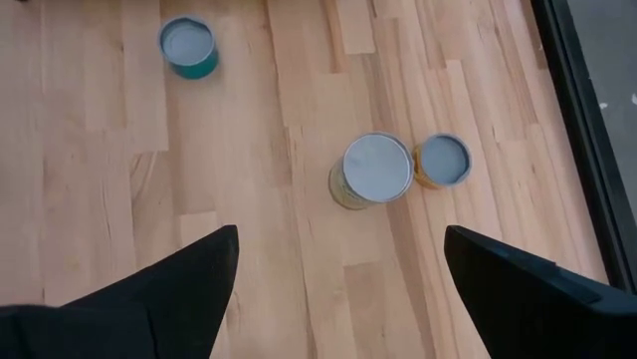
**Which of the teal can at (187, 45) or the small can at (443, 161) survives longer if the picture is cropped upward from its bottom?**
The teal can

**Turn the image upside down: which of the yellow can at (377, 170) or the teal can at (187, 45) would now appear higher?**
The yellow can

**If you number the objects in this photo along a horizontal line so that the yellow can at (377, 170) gets a smaller number than the teal can at (187, 45), do you start counting from the left or right?**
Right

**To start with the rightmost of the two items in the image, which should the arm pick up, the teal can at (187, 45) or the small can at (443, 161)?**
The small can

